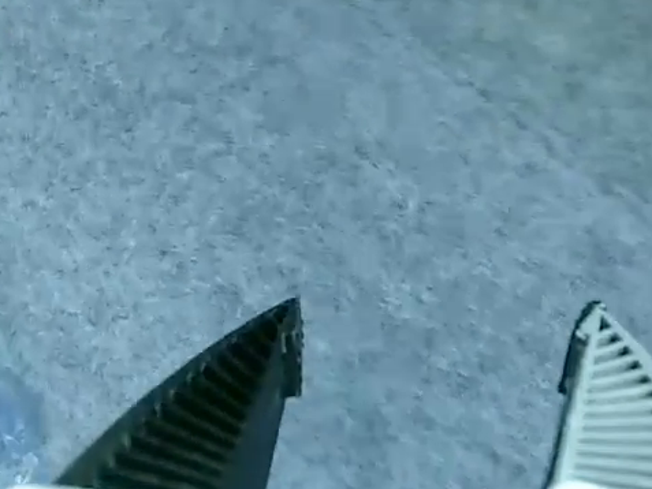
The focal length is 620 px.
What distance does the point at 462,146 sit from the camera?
0.24 metres

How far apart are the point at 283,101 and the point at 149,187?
0.07 meters

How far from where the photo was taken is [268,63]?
25.6cm

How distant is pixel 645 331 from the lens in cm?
22.3

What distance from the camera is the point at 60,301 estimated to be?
267 millimetres

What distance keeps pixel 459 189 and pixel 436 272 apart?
0.03 m

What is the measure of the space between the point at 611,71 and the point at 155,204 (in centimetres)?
18.9

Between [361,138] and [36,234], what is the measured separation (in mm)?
147

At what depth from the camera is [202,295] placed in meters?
0.26

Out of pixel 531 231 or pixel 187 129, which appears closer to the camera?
pixel 531 231

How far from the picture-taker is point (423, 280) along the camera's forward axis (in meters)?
0.24

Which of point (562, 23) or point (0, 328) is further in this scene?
point (0, 328)

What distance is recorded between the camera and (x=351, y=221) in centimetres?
24.6

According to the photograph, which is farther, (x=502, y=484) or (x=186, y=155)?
(x=186, y=155)

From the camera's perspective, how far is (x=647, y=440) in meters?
0.09

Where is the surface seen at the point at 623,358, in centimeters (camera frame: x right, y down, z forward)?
(5.0, 1.9, 10.4)

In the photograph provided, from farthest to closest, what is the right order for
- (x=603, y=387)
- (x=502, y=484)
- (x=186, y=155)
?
(x=186, y=155) > (x=502, y=484) > (x=603, y=387)

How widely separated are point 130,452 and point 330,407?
16.3 centimetres

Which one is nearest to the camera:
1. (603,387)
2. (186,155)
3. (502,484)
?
(603,387)

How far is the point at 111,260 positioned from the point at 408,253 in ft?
0.41

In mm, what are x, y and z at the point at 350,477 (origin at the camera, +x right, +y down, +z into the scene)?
(10, 90, 241)

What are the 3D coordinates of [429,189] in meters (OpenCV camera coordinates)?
(0.041, -0.022, 0.241)

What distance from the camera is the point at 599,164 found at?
0.23 m
